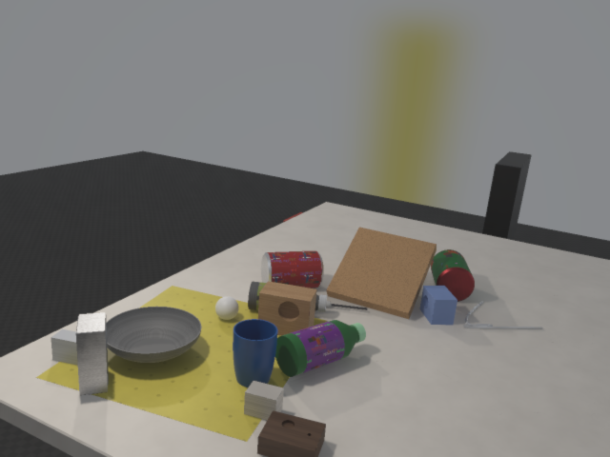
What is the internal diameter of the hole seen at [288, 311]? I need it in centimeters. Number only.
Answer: 4
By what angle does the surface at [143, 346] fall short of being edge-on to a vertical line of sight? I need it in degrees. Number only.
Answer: 90
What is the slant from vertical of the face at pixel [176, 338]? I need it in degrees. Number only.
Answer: 62
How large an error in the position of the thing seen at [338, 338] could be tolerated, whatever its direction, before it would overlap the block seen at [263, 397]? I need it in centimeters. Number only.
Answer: 6
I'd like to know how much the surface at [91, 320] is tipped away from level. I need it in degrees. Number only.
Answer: 0
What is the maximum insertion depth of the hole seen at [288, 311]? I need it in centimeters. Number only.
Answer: 1
